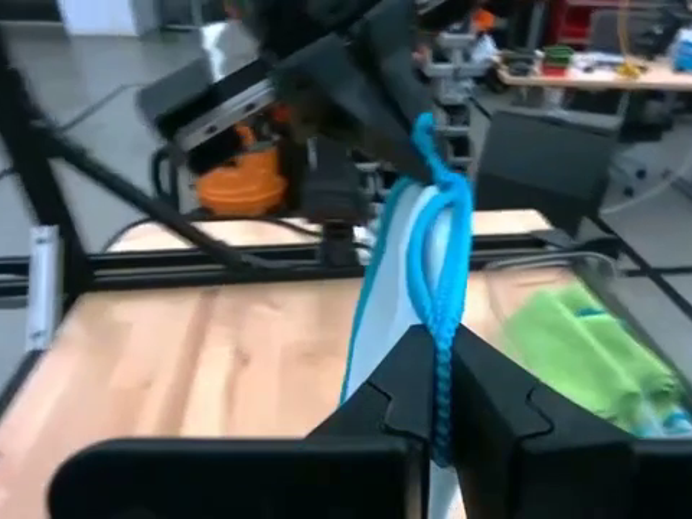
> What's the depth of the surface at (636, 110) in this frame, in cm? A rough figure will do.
It's roughly 250 centimeters from the lens.
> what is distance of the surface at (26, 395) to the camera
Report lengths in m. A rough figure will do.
About 0.53 meters.
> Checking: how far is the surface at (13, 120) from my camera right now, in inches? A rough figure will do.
21 inches or so.
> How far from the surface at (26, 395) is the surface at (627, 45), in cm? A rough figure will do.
I'd say 298 centimeters.
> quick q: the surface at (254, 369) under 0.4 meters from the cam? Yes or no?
No.
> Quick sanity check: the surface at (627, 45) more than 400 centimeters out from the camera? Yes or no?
No.
